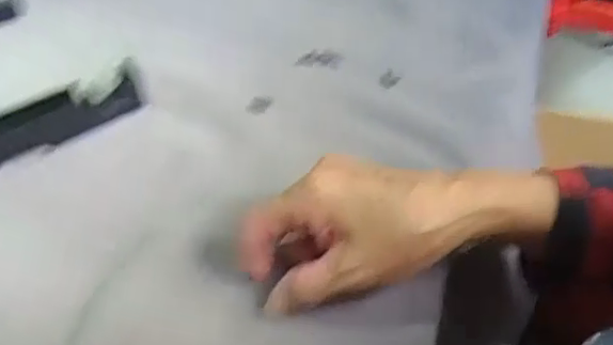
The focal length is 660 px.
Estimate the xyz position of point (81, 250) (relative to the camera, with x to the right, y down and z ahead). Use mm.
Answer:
(-139, 49, 413)

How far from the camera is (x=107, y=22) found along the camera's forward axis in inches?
22.00

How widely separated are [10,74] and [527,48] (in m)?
0.434

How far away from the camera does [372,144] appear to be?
48.5 cm

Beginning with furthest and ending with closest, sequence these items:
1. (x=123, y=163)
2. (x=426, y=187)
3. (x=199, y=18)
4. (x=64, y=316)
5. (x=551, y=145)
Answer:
(x=551, y=145)
(x=199, y=18)
(x=123, y=163)
(x=64, y=316)
(x=426, y=187)

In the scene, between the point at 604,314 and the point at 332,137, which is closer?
the point at 604,314

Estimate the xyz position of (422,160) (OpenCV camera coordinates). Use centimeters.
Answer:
(8.7, -0.9, 48.9)

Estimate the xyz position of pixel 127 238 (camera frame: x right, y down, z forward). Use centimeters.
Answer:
(-11.1, 4.2, 41.4)

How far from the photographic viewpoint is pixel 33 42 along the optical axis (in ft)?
1.836

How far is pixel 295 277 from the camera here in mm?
357

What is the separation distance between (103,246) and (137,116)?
0.358ft

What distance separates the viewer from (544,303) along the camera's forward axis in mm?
404

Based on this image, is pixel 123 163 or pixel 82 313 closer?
pixel 82 313

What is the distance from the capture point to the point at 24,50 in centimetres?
55.5

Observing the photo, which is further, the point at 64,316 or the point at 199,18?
the point at 199,18

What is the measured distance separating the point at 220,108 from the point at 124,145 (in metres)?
0.081

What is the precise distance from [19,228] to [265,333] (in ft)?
0.588

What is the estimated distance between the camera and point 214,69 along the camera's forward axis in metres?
0.525

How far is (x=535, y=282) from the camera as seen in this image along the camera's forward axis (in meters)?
0.387

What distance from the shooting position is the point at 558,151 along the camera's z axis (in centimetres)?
91.9

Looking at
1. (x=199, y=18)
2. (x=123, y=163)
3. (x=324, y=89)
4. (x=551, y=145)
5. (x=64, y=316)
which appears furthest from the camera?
(x=551, y=145)

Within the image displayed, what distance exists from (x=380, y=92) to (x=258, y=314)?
0.217 meters

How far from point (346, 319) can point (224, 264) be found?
3.04 inches
